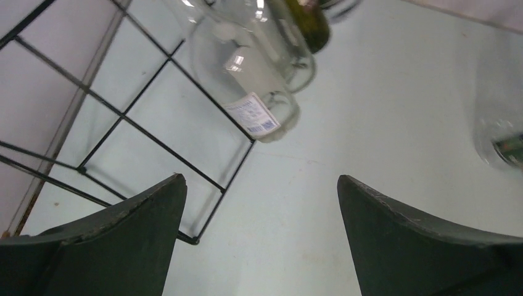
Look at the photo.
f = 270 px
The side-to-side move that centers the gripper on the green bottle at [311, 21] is 8 cm to the right.
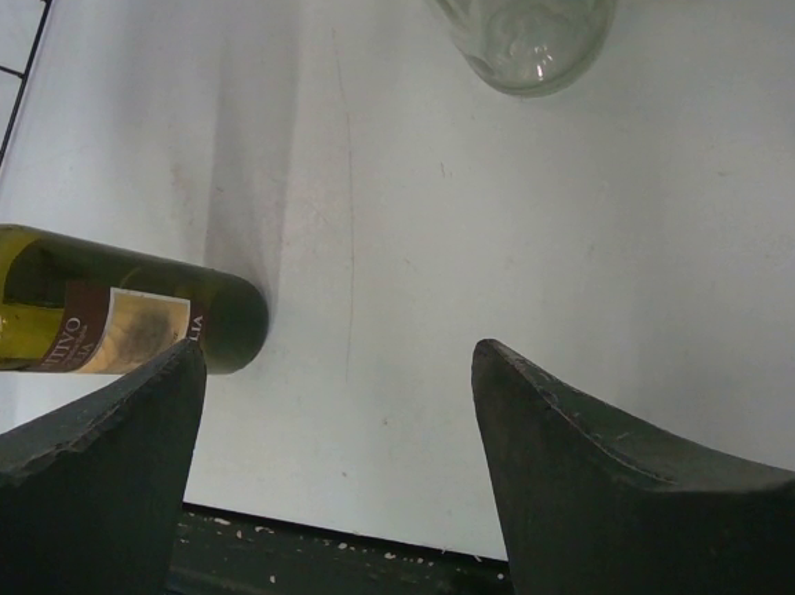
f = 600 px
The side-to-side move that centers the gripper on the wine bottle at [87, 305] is 13 cm to the left.
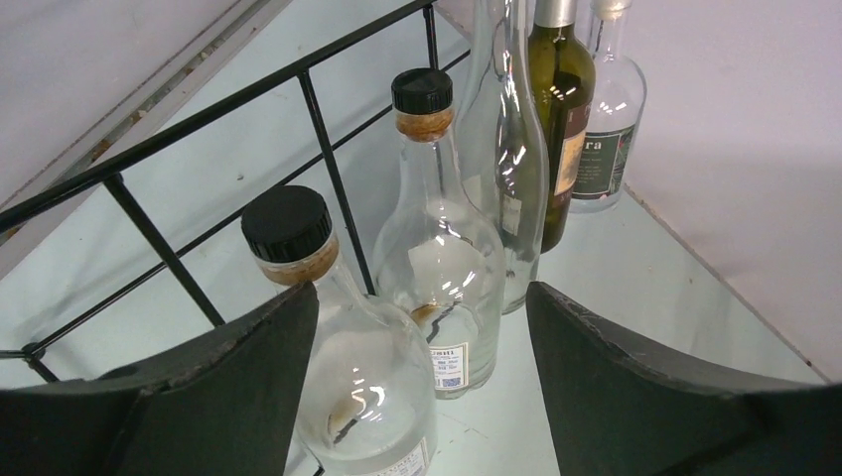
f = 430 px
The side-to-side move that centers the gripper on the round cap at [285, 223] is 4 cm to the left.
